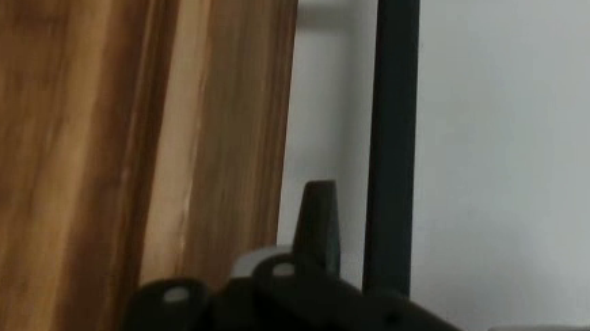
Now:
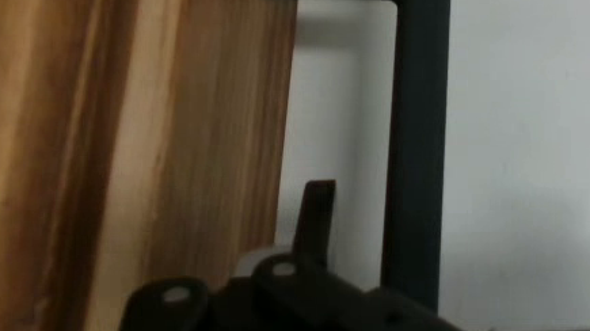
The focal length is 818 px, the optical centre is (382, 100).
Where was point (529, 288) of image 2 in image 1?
[490, 220]
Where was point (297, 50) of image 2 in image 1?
[298, 32]
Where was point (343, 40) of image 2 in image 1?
[336, 21]
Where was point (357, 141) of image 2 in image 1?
[347, 104]
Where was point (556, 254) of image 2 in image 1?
[512, 192]
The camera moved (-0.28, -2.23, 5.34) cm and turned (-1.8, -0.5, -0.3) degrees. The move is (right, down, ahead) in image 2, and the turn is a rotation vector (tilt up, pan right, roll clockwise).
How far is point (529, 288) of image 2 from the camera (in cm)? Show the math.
Same point in image 1: (490, 220)
Lens distortion: small
Corrected for the turn = (490, 220) rotated by (1.8, 0.5, 0.3) degrees = (496, 195)
Shift in y = 195 − 288 = -93 px
Pixels from centre = 195 − 100 = 95 px
Depth = (focal length × move down − pixels from centre × move ahead) ÷ shift = (818 × (-2.23) − 95 × 5.34) ÷ (-93) = (-1824.14 − 507.3) ÷ (-93) = -2331.44 ÷ (-93) = 25.1 cm
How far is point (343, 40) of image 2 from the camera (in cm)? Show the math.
Same point in image 1: (336, 21)
Lens distortion: small
Corrected for the turn = (336, 21) rotated by (1.8, 0.5, 0.3) degrees = (343, -5)
Shift in y = -5 − 40 = -45 px
Pixels from centre = -5 − 100 = -105 px
Depth = (focal length × move down − pixels from centre × move ahead) ÷ shift = (818 × (-2.23) − (-105) × 5.34) ÷ (-45) = (-1824.14 − (-560.7)) ÷ (-45) = -1263.44 ÷ (-45) = 28.1 cm
